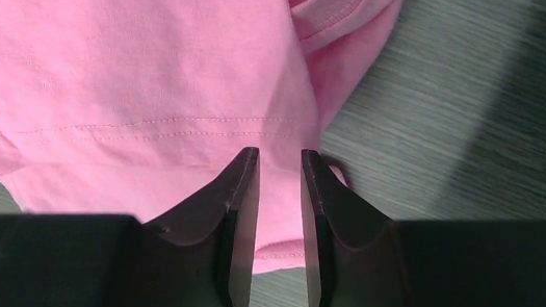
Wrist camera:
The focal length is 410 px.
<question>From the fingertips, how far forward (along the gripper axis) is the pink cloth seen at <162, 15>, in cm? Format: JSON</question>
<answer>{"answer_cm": 3.9}</answer>
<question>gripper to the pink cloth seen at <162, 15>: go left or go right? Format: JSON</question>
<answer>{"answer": "left"}</answer>
